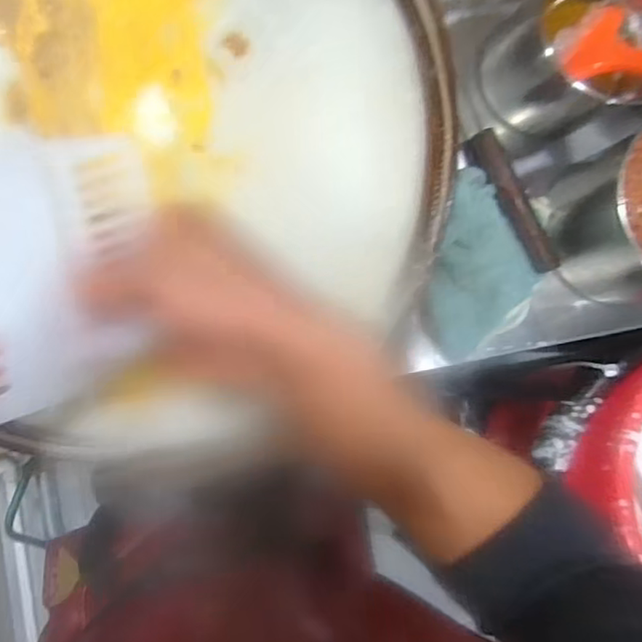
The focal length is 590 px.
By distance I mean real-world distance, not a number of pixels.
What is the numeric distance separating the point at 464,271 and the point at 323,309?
6.69 inches

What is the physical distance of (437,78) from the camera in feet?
1.884

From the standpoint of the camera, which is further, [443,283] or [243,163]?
[443,283]

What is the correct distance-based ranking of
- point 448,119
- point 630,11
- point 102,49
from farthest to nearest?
1. point 630,11
2. point 448,119
3. point 102,49

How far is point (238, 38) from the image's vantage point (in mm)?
541

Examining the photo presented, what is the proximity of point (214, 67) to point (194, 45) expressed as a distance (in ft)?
0.097

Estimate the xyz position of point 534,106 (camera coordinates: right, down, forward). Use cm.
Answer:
(20.7, -22.4, 66.2)

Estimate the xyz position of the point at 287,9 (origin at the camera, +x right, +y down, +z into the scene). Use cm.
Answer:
(-3.8, -29.6, 54.9)

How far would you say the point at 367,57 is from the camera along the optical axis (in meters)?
0.556

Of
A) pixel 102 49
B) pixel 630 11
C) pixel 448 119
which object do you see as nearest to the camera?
pixel 102 49

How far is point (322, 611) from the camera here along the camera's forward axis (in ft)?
1.080

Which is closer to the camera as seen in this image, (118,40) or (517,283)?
(118,40)

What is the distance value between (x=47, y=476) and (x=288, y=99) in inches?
38.21

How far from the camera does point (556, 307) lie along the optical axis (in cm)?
68.2

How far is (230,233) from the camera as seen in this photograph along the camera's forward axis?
0.508 m

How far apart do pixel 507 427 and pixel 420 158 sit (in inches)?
23.31

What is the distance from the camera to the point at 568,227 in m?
0.640

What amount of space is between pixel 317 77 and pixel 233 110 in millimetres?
85

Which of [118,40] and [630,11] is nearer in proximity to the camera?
[118,40]

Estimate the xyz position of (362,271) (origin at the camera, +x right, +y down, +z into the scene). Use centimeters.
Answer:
(2.7, -4.5, 52.6)

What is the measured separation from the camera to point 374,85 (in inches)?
21.82

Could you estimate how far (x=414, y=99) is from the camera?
0.564 meters

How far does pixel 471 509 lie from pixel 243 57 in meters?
0.425
